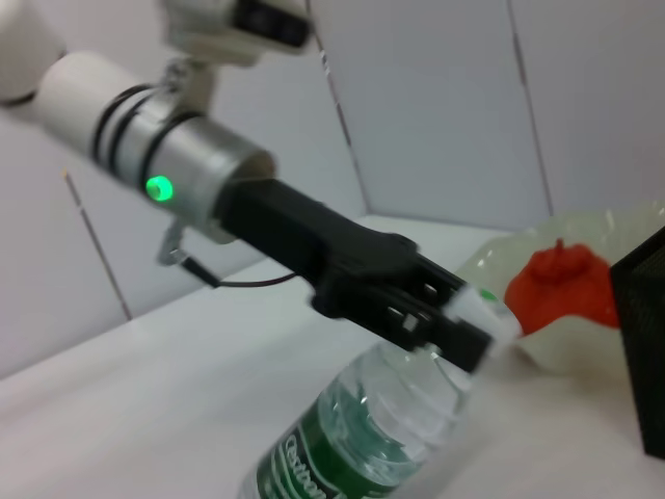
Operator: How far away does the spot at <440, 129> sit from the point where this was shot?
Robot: 30.4 in
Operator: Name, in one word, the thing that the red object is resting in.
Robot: Bowl
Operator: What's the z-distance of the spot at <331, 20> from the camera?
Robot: 34.9 in
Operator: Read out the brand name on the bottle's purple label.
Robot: The label is green, and reads Cestbon.
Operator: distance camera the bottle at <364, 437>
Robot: 11.8 in
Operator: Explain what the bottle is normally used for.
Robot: It is used for holding drinking water.
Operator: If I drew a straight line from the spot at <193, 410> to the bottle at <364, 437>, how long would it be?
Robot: 11.9 in
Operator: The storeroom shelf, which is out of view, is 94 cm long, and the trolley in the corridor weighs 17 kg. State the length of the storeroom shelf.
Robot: 94 cm
